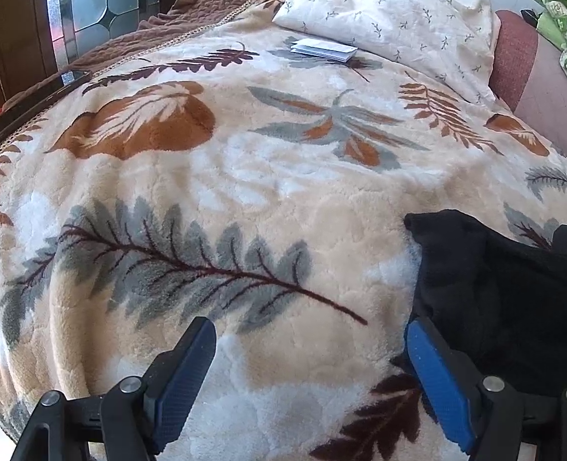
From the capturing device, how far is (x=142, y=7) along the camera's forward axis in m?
0.637

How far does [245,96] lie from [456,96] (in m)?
0.333

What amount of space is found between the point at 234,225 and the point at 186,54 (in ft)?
0.982

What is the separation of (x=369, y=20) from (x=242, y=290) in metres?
0.452

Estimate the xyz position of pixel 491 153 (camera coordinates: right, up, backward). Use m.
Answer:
(0.244, 0.094, -0.297)

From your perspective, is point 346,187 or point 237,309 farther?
point 346,187

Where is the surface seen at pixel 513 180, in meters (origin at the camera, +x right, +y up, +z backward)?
(0.261, 0.060, -0.278)

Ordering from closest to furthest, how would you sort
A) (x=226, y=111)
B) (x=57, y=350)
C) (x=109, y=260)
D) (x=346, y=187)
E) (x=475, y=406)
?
(x=475, y=406)
(x=57, y=350)
(x=109, y=260)
(x=346, y=187)
(x=226, y=111)

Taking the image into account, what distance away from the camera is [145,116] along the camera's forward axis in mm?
207

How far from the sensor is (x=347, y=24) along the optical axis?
1.281 feet

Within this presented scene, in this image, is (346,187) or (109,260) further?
(346,187)

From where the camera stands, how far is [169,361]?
0.249 feet

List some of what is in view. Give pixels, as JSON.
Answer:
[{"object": "pants", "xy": [514, 303]}]

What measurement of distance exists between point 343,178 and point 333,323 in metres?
0.093

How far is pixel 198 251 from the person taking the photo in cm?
16.0

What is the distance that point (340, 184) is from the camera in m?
0.189

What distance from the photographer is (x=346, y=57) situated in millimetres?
362

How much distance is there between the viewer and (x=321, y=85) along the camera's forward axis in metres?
0.308
